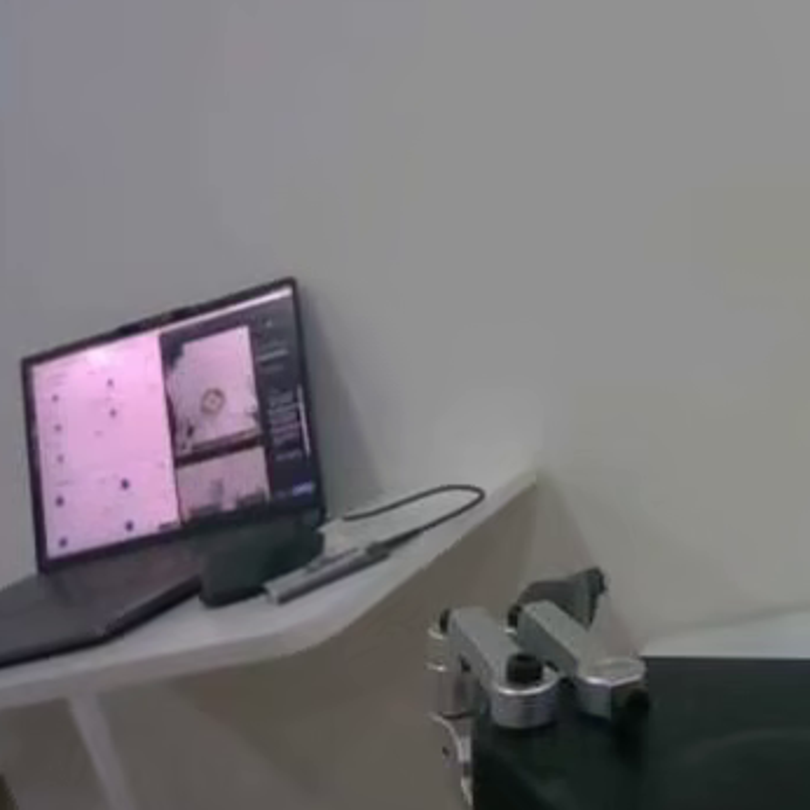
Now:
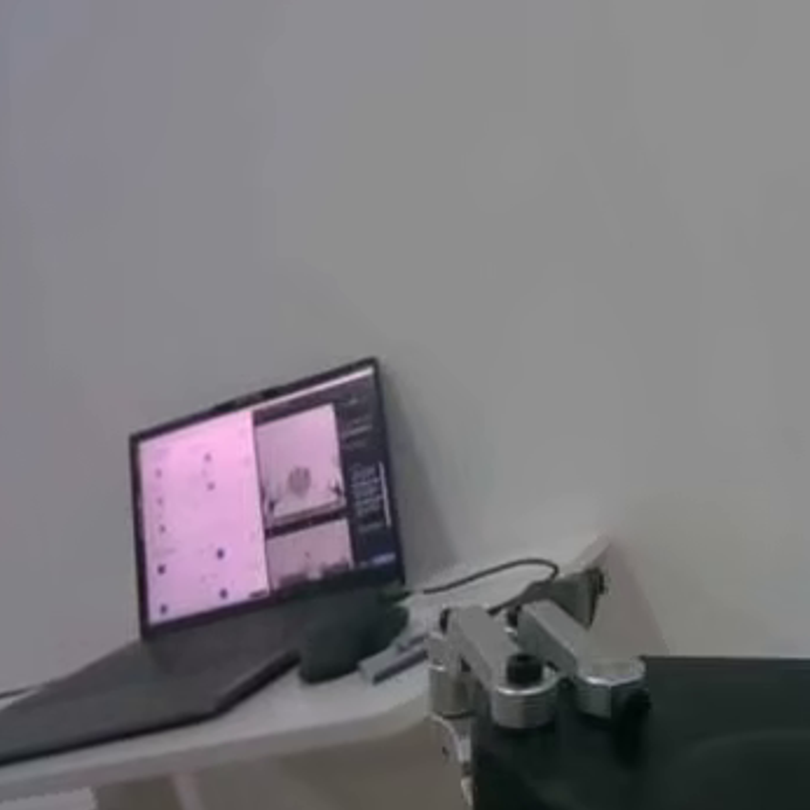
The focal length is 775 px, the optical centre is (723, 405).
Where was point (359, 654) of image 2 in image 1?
[265, 576]
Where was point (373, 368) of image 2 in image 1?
[291, 289]
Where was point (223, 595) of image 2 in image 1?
[129, 528]
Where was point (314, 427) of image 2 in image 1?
[228, 350]
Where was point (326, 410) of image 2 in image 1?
[240, 333]
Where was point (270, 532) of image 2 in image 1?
[180, 461]
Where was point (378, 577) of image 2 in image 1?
[296, 506]
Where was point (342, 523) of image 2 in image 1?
[258, 451]
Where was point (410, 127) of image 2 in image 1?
[329, 30]
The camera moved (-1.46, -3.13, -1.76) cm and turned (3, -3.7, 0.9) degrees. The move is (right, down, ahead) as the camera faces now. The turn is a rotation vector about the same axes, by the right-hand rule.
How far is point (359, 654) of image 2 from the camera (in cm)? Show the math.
In image 1: (265, 576)
Lens distortion: small
Without the rotation = (265, 576) rotated by (-3, 3.7, -0.9) degrees = (328, 619)
Disparity in y = 619 − 654 = -35 px
Pixels from centre = 619 − 405 = 214 px
Depth = (focal length × move down − pixels from centre × move ahead) / disparity = (775 × (-3.13) − 214 × (-1.76)) / (-35) = (-2425.75 − (-376.64)) / (-35) = -2049.11 / (-35) = 58.5 cm
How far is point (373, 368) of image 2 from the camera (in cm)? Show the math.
In image 1: (291, 289)
Lens distortion: small
Without the rotation = (291, 289) rotated by (-3, 3.7, -0.9) degrees = (355, 339)
Disparity in y = 339 − 368 = -29 px
Pixels from centre = 339 − 405 = -66 px
Depth = (focal length × move down − pixels from centre × move ahead) / disparity = (775 × (-3.13) − (-66) × (-1.76)) / (-29) = (-2425.75 − 116.16) / (-29) = -2541.91 / (-29) = 87.7 cm
